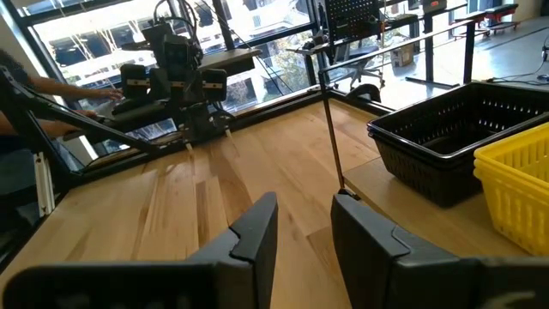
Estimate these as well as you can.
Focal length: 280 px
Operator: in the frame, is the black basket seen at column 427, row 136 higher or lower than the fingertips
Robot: higher
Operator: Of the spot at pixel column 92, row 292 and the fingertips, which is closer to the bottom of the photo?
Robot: the spot at pixel column 92, row 292
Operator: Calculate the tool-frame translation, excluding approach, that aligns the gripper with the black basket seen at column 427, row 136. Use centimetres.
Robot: 17.0 centimetres right; 4.1 centimetres down
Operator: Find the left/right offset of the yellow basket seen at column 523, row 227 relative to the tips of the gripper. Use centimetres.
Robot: 16.0 centimetres right
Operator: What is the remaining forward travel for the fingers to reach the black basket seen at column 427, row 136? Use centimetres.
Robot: around 23.0 centimetres
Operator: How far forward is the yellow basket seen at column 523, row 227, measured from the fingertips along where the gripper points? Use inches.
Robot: around 2.7 inches
